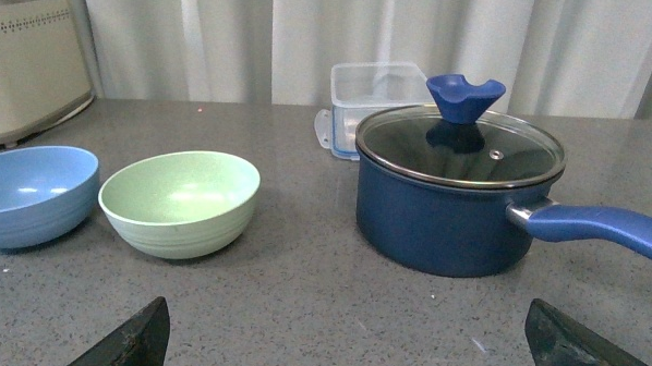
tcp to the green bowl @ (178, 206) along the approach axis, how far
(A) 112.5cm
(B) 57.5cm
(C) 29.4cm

C

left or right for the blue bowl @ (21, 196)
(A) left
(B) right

A

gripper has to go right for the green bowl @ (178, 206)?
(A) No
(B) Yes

A

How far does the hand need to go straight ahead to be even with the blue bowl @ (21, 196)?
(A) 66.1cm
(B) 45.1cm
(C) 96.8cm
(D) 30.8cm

D

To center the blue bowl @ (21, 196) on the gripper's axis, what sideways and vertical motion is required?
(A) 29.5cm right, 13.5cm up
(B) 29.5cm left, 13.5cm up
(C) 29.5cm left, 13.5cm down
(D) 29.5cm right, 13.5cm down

C

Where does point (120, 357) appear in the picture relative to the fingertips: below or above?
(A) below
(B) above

A

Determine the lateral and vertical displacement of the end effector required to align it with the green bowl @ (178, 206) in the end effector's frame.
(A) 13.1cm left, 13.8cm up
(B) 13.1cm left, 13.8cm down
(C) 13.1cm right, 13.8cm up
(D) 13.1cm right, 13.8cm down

B

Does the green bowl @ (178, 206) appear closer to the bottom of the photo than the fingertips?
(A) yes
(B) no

B

